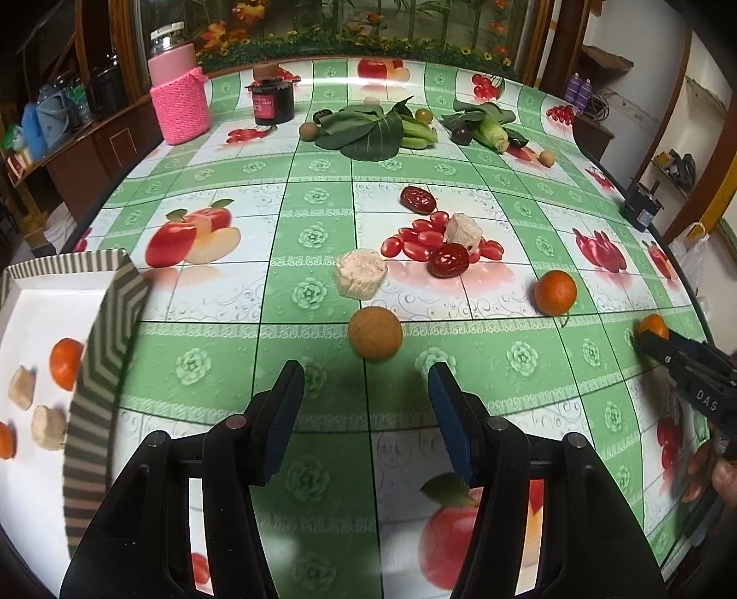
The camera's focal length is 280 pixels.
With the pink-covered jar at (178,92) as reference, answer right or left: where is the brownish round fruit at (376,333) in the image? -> right
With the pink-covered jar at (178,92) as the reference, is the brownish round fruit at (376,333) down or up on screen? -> down
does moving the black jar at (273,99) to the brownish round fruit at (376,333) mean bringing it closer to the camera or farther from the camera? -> closer
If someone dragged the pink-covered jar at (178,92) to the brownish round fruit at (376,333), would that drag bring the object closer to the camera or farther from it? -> closer
